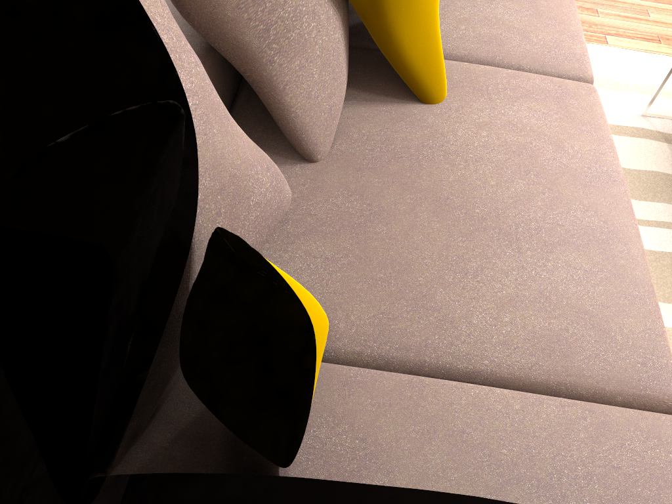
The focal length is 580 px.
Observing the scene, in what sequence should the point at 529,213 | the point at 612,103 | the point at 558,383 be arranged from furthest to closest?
the point at 612,103 → the point at 529,213 → the point at 558,383

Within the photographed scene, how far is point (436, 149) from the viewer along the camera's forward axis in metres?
1.35

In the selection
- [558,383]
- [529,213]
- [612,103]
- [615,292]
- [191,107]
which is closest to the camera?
[191,107]

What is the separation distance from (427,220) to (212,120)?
1.65 ft

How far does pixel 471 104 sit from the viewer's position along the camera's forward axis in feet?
4.85

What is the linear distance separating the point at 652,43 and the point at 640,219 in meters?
1.31

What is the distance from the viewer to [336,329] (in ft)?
3.47

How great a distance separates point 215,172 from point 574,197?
0.83 metres

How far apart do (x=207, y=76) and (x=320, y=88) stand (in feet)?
1.07

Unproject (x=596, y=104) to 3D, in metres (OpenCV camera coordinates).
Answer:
(0.70, -0.40, 1.57)

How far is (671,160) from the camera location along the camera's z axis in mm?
2321

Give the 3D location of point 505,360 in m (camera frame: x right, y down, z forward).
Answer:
(0.31, 0.20, 1.05)

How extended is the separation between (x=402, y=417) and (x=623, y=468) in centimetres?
36

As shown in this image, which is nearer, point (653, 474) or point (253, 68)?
point (653, 474)

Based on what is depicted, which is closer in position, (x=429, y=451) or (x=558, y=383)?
(x=429, y=451)

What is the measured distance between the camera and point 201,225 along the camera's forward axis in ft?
2.89

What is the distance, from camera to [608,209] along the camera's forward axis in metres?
1.31

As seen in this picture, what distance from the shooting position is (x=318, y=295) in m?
1.10

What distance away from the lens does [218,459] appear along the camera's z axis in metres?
0.88

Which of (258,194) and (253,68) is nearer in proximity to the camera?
(258,194)

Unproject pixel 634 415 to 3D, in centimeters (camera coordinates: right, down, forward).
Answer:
(52, 28, 101)

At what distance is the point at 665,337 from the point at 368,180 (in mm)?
668

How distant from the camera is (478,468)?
2.95 feet
